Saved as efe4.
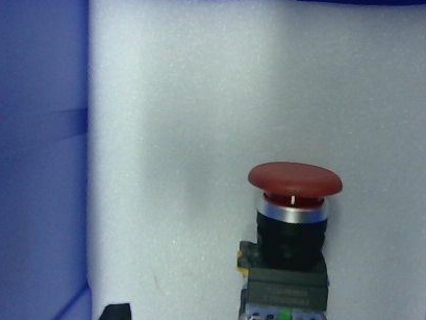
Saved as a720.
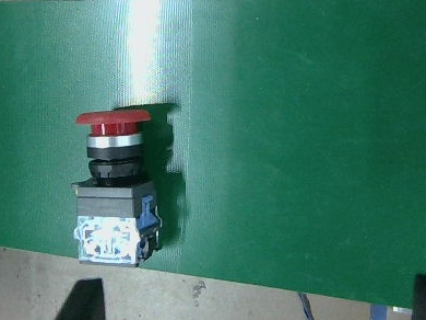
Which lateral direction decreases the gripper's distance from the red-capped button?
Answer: Left.
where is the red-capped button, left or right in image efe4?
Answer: Right.
